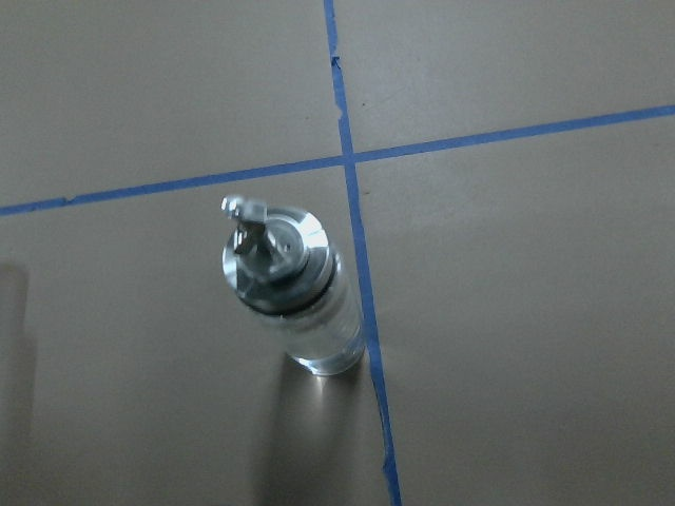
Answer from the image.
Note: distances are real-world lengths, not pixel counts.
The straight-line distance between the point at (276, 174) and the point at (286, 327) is 8.9 inches.
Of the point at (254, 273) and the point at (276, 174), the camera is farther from the point at (276, 174).
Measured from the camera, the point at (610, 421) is 13.3 inches away.
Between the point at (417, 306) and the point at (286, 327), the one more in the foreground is the point at (286, 327).
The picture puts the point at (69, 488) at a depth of 14.0 inches.
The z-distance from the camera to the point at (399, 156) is 17.2 inches.
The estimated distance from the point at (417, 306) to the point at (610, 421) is 6.1 inches.
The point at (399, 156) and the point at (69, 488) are 14.6 inches apart.
